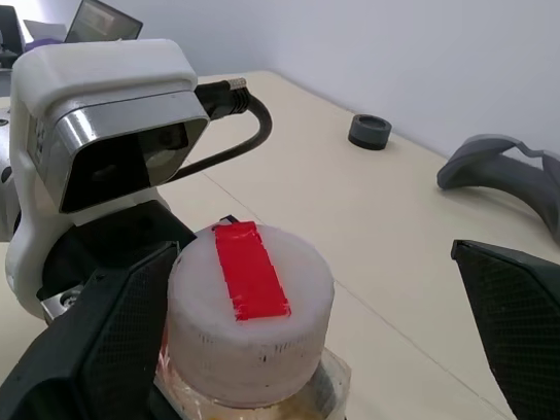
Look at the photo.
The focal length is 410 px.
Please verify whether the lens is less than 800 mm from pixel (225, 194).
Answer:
yes
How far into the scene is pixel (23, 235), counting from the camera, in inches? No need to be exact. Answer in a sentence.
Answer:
From where the picture was taken, pixel (23, 235) is about 5 in away.
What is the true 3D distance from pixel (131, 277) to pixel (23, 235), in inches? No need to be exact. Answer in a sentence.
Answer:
As the crow flies, pixel (131, 277) to pixel (23, 235) is 3 in.
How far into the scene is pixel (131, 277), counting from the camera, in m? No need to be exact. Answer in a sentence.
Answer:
The distance between the lens and pixel (131, 277) is 0.08 m.
